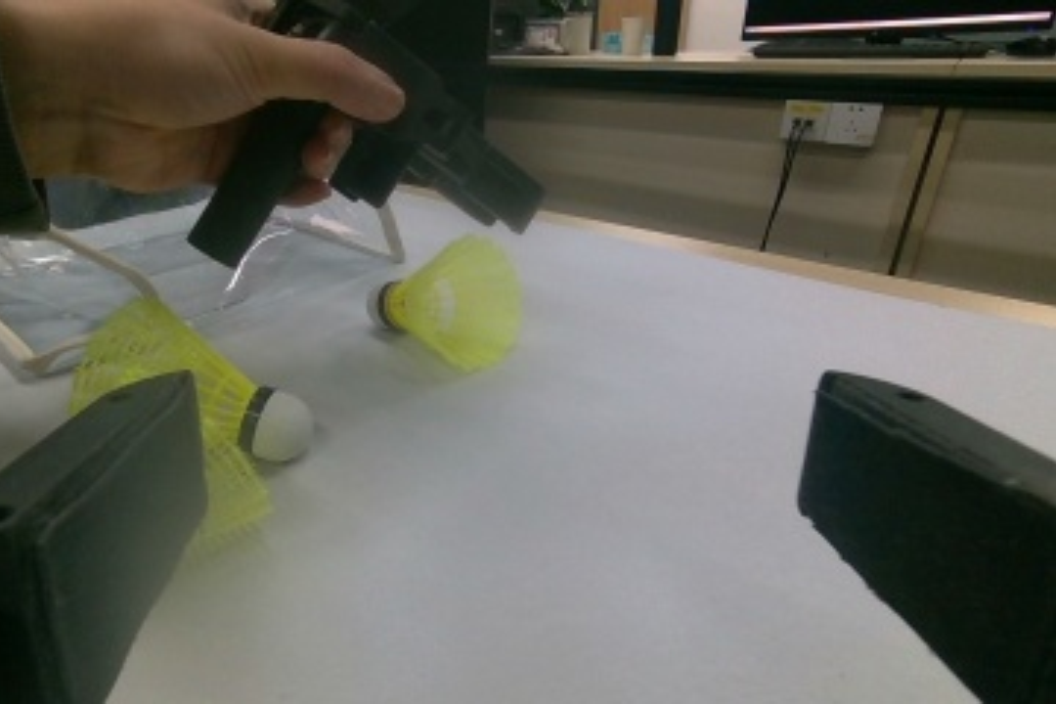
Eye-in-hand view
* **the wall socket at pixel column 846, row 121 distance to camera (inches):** 49.2
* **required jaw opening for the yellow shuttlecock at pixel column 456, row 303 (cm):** 5.8
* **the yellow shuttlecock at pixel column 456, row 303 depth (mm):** 320
